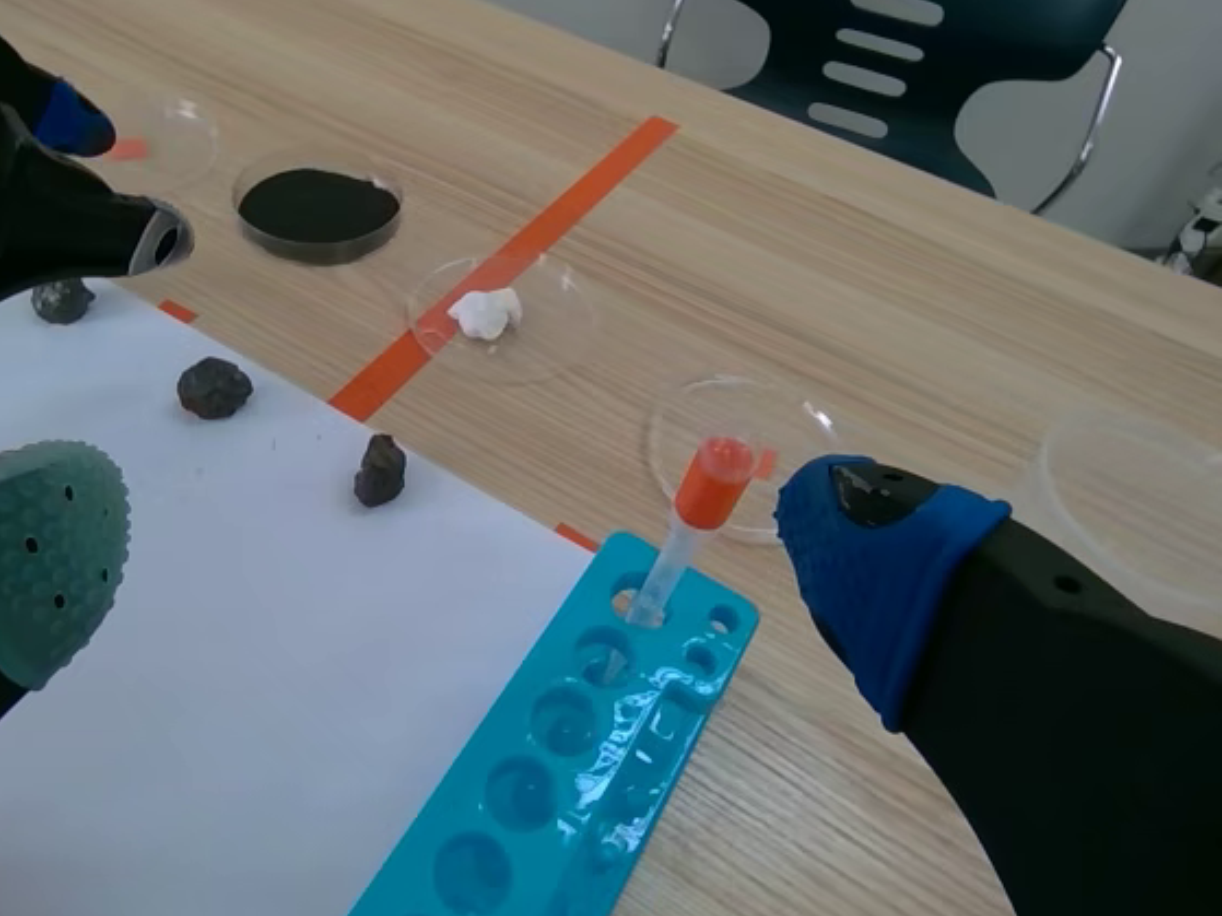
Relative to the camera, the dark stone at (213,390) sits at a depth of thirty-five centimetres.
